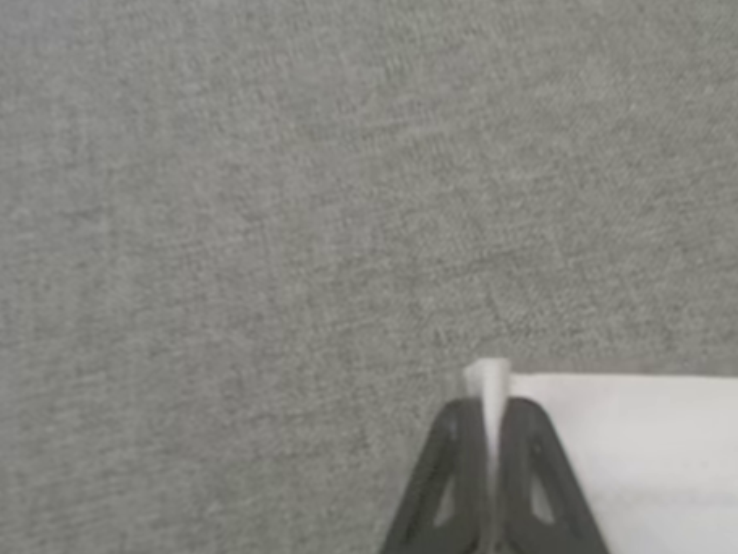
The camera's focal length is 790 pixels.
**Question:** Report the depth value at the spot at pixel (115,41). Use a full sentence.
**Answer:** In this image, the depth of the spot at pixel (115,41) is roughly 0.143m.

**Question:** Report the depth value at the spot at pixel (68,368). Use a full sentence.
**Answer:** In this image, the depth of the spot at pixel (68,368) is roughly 0.116m.

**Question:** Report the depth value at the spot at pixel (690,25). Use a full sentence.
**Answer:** In this image, the depth of the spot at pixel (690,25) is roughly 0.131m.

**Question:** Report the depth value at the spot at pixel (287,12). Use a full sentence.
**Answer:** In this image, the depth of the spot at pixel (287,12) is roughly 0.142m.

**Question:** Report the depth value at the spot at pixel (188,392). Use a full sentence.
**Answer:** In this image, the depth of the spot at pixel (188,392) is roughly 0.112m.

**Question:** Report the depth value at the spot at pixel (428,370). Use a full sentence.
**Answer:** In this image, the depth of the spot at pixel (428,370) is roughly 0.108m.

